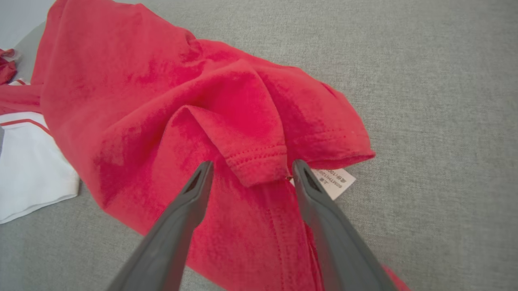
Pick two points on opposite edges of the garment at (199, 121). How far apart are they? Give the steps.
Real size: about 16.7 cm
Edges: (136, 230), (241, 51)
Apparent size = sqrt((241 - 136)^2 + (230 - 51)^2) = 208 px
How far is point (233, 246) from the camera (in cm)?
12.4
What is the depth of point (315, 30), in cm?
18.3
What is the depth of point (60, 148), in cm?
16.4
